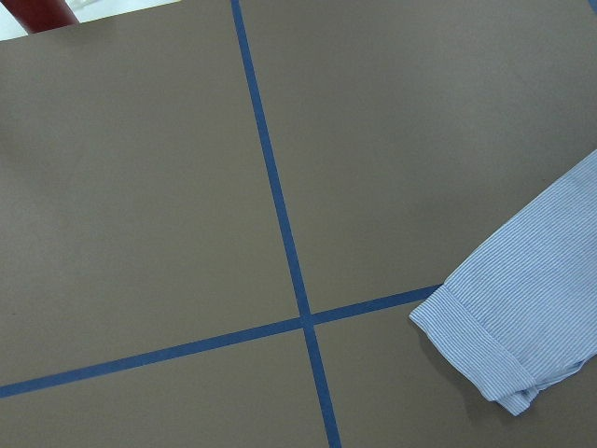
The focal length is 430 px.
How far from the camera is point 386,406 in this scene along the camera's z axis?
36.8 centimetres

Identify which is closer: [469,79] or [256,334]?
[256,334]

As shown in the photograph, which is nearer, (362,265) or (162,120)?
(362,265)

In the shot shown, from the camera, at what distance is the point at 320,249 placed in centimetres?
41.4

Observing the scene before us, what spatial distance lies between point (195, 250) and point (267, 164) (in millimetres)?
113

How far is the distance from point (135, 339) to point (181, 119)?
230mm

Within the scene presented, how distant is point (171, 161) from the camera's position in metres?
0.451

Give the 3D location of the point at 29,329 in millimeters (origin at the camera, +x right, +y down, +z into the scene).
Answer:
(-251, 96, 403)

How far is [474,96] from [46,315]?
48.0 centimetres

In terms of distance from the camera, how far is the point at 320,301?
1.308 ft

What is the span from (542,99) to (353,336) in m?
0.318

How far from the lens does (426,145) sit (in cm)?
44.4

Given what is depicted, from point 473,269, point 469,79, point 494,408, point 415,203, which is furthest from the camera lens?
point 469,79

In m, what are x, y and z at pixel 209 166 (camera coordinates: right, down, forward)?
(-0.092, -0.062, 0.448)

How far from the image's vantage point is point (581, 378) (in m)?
0.368

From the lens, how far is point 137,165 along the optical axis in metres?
0.451

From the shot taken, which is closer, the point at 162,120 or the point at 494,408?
the point at 494,408

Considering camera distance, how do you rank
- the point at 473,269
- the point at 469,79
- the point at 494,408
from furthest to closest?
the point at 469,79 → the point at 473,269 → the point at 494,408

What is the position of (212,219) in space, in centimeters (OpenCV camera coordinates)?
(-8.6, -0.7, 42.9)

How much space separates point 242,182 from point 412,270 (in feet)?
0.614

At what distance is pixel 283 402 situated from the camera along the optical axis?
1.222ft

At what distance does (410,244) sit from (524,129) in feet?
0.571

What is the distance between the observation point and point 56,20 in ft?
1.769
